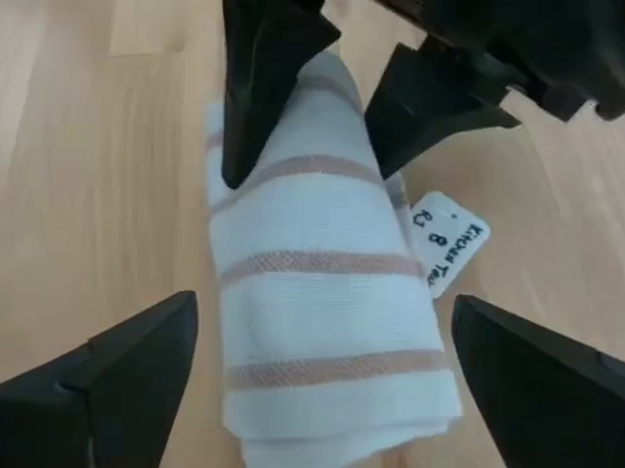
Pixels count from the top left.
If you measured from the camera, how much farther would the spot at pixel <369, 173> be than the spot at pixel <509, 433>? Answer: 6.4 centimeters.
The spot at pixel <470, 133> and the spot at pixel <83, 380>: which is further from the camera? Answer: The spot at pixel <470, 133>.
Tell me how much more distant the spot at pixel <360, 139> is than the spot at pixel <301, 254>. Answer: 2.3 centimeters.
